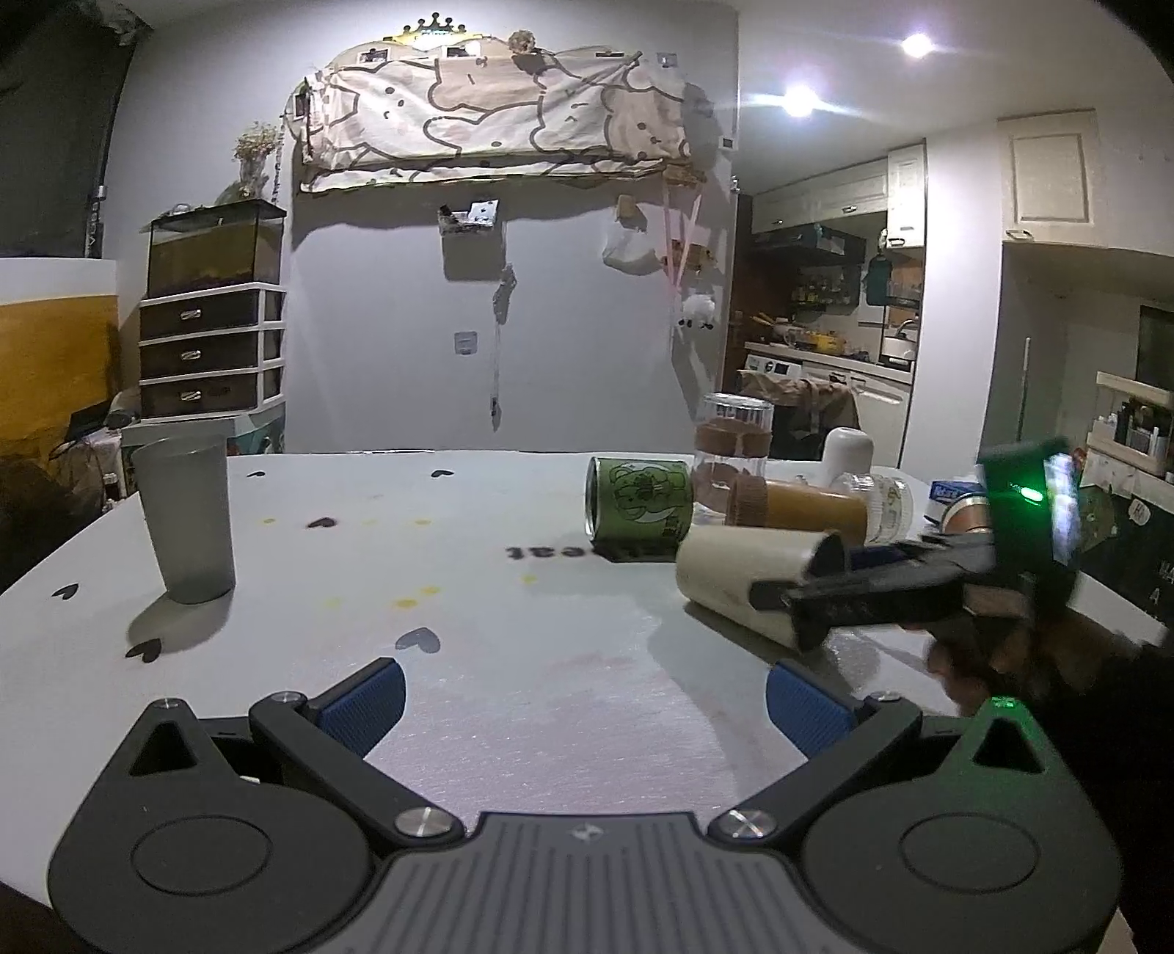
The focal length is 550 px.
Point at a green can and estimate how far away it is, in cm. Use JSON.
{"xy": [637, 501], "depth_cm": 45.1}
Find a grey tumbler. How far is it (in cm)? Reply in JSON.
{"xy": [181, 475], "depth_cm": 29.1}
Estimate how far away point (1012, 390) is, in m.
1.480
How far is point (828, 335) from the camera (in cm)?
300.9
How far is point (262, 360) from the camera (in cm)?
100.3
